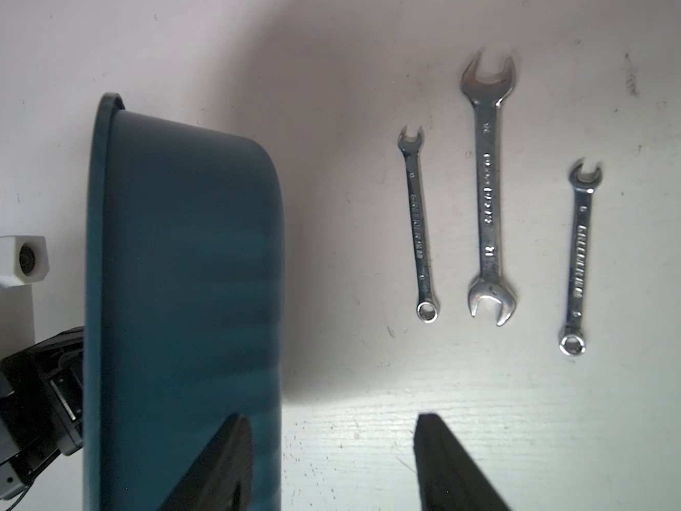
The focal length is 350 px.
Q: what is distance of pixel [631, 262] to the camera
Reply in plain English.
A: Roughly 7.4 in from the viewpoint.
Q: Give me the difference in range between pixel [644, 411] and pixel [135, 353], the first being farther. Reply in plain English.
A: 3.2 in, approximately.
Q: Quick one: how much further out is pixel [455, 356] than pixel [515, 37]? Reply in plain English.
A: That's about 1.4 in.
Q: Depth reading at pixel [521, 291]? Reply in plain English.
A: 8.4 in from the camera.
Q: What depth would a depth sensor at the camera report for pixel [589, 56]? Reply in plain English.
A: Roughly 7.3 in.
